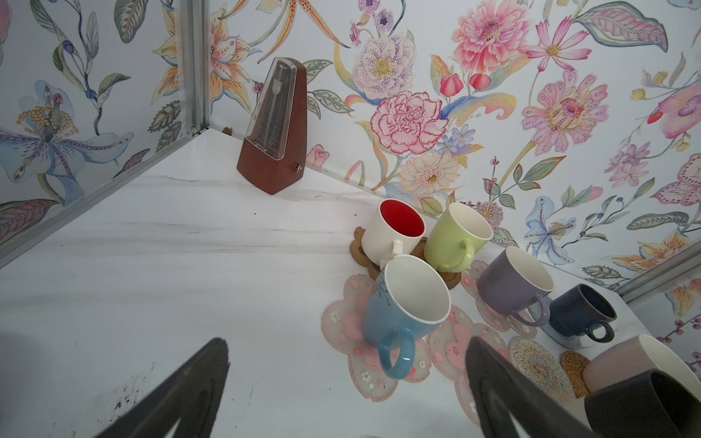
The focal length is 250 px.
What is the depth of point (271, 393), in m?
0.249
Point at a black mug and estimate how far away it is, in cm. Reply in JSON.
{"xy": [580, 309], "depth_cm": 42.3}
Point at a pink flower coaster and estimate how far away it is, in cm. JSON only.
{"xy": [341, 318], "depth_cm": 33.2}
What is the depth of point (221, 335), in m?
0.269
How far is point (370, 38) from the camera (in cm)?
45.9
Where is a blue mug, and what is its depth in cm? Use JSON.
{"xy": [405, 321], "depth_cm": 24.9}
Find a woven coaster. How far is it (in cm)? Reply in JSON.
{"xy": [573, 362], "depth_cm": 42.2}
